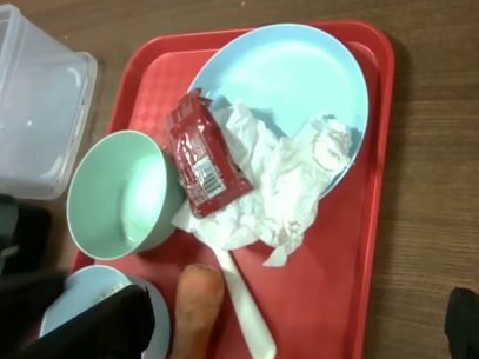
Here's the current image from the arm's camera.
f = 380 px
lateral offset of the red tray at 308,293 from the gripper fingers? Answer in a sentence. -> Measured left/right from the fingertips, the red tray at 308,293 sits 0.9 cm to the right.
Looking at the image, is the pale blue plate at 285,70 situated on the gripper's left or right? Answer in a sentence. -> With the gripper as reference, the pale blue plate at 285,70 sits to the left.
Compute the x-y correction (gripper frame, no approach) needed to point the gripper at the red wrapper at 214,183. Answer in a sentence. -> The gripper should go 6.9 cm to the left and 7.4 cm down.
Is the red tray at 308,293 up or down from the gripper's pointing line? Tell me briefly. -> Move down.
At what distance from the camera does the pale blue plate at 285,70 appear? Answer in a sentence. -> The estimated depth of the pale blue plate at 285,70 from the camera is 36.2 cm.
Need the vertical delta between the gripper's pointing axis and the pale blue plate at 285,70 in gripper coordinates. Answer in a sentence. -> Aligning the fingers with the pale blue plate at 285,70, as seen in the wrist camera, takes a vertical move of 0.3 cm up.
